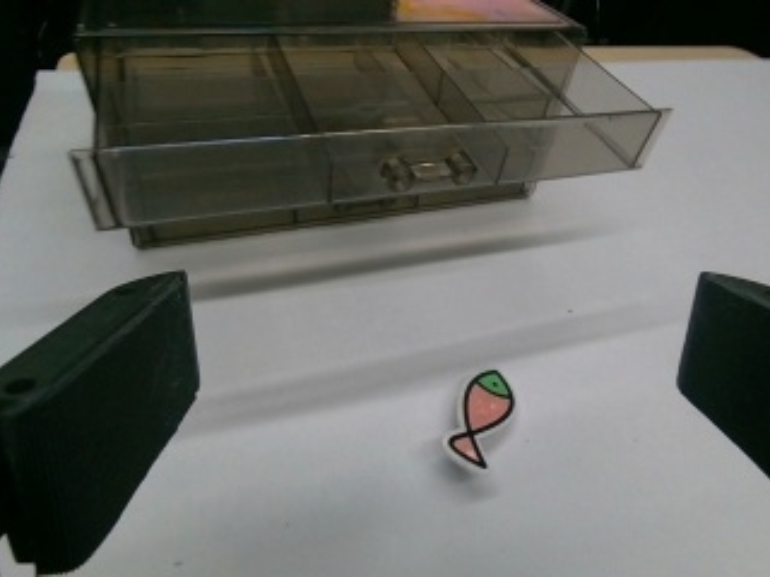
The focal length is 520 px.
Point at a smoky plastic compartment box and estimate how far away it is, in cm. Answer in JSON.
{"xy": [297, 114], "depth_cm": 23.6}
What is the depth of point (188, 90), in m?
0.222
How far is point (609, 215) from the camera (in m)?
0.331
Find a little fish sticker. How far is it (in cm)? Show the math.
Location: (487, 397)
Edge pixels: (457, 408), (499, 427)
Span in the image = sqrt((499 - 457)^2 + (427 - 408)^2) = 46 px
True span ≈ 1.8 cm
Depth = focal length * true span / span in the image = 520 * 1.8 / 46 = 20.3 cm
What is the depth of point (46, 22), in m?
1.443
